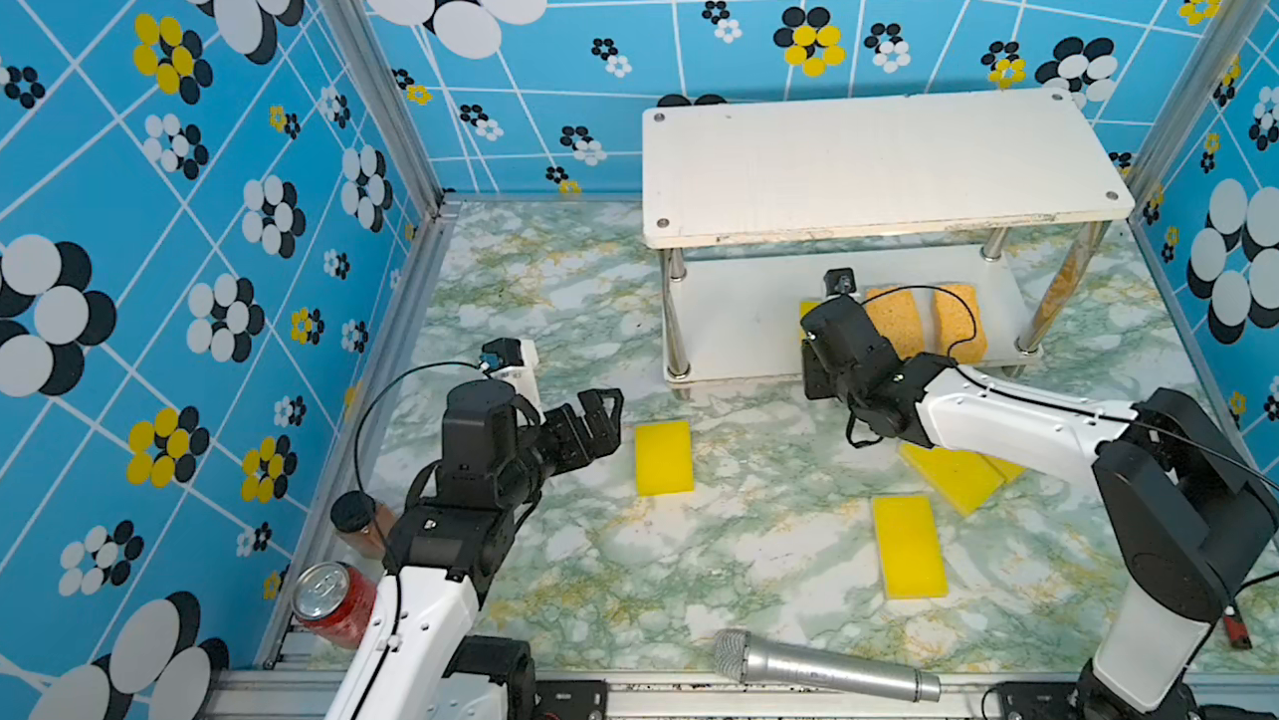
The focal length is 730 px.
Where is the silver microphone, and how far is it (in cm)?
(743, 657), 75.2 cm
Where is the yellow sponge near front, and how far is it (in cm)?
(907, 528), 89.5 cm
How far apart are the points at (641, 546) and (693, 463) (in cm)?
11.4
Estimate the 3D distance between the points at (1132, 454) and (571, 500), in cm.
65.0
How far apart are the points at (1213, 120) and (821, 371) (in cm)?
71.5
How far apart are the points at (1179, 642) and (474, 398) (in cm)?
58.3
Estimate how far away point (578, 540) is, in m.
0.880
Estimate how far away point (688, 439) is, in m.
0.943
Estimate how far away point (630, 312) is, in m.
1.078
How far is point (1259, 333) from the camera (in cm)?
99.5
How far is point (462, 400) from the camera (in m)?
0.618
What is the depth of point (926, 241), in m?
1.171
